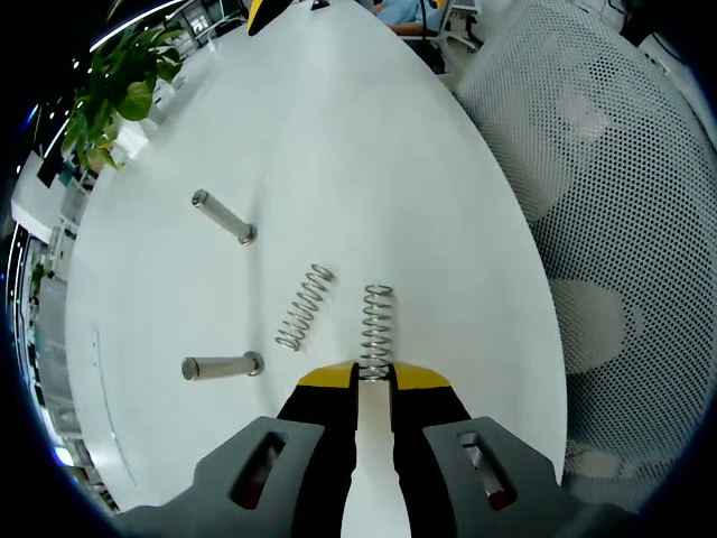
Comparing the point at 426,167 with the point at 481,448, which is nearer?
the point at 481,448

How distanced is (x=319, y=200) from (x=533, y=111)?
18.6cm

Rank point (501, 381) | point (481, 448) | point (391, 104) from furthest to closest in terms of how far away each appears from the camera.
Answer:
point (391, 104) > point (501, 381) > point (481, 448)

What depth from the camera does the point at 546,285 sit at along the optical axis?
124mm

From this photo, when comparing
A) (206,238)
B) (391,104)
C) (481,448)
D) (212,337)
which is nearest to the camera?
(481,448)

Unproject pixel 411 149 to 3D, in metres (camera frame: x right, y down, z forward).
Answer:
(0.033, -0.088, 0.168)

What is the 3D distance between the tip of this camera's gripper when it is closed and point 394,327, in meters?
0.029

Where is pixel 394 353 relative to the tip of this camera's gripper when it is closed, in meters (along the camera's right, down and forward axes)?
(0.011, -0.009, 0.010)

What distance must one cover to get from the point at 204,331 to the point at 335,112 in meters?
0.223

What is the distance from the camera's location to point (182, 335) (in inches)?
5.68

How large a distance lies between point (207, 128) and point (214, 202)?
0.233 metres

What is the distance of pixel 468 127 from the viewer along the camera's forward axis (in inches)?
6.73

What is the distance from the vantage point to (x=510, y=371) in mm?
112

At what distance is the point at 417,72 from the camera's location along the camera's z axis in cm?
20.9

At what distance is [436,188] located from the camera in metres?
0.154

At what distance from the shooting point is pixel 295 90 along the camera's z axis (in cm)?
22.4

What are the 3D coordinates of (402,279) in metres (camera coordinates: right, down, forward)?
(0.019, 0.009, 0.138)

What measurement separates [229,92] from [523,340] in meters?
0.488

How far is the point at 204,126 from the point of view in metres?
0.239

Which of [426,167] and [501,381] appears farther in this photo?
[426,167]

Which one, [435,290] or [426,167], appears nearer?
[435,290]

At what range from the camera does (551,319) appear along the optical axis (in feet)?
0.382

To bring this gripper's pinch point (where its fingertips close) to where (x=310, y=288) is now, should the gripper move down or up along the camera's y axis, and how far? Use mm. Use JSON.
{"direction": "up", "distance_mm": 43}

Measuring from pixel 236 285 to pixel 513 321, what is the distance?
18.4 centimetres

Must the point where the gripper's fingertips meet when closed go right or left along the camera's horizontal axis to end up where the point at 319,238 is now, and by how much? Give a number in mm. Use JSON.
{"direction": "left", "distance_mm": 36}

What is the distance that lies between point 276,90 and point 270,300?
274 mm

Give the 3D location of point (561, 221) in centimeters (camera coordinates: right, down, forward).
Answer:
(14.4, -3.2, 13.3)
